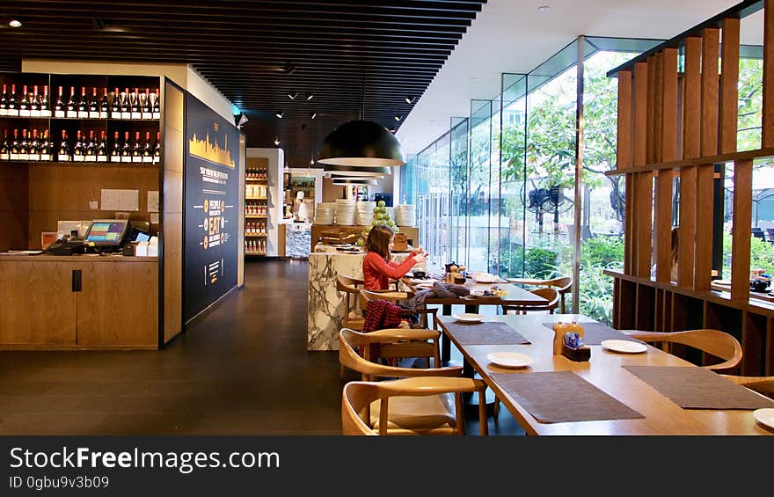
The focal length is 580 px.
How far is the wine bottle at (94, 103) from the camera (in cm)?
626.6
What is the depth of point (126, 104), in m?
6.30
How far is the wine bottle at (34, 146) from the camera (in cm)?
623.8
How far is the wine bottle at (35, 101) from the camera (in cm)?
618.8
